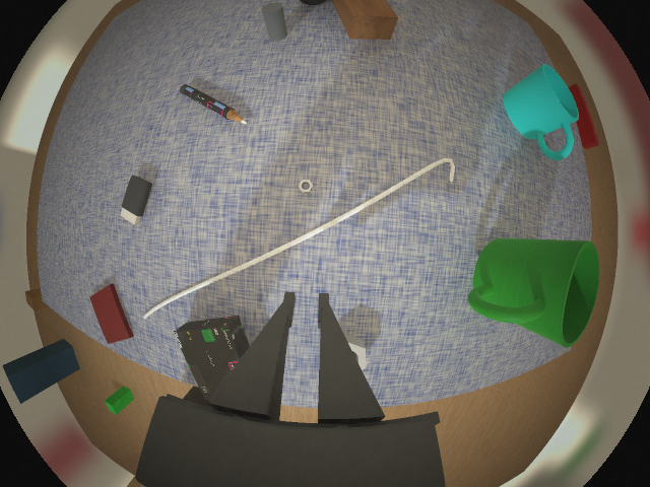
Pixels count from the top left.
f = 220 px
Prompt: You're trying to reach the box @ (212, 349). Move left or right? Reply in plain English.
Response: Hmm, left.

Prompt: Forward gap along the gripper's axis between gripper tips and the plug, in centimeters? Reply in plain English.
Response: Something like 6 cm.

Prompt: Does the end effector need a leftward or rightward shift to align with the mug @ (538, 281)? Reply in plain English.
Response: Right, as far as I can tell.

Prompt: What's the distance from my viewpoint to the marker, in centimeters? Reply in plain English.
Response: Close to 15 cm.

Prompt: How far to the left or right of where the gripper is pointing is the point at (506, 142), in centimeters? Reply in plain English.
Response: Should be 21 cm to the right.

